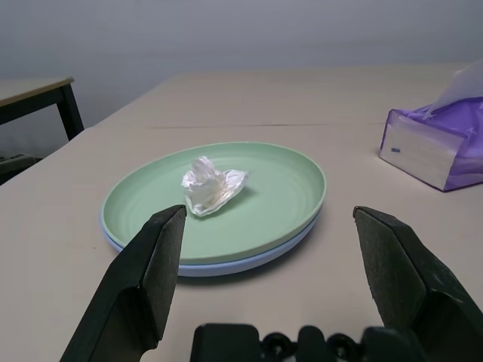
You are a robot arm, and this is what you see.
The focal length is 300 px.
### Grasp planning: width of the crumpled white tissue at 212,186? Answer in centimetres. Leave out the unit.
4.7

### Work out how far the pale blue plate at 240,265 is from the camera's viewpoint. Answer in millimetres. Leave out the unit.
193

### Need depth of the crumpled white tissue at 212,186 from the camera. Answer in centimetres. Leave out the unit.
25.2

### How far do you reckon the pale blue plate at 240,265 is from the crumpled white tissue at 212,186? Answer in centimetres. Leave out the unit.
8.1

